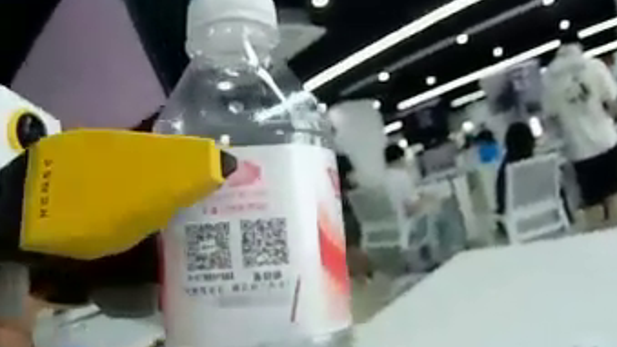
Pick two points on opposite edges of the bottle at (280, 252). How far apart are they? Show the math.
True size ≈ 4.6 cm
Edge pixels: (164, 264), (345, 246)
Size in pixels = sqrt((345 - 164)^2 + (264 - 246)^2) = 182 px
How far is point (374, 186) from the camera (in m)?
2.998
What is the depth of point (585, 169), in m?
1.906
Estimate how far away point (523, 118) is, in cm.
266.7
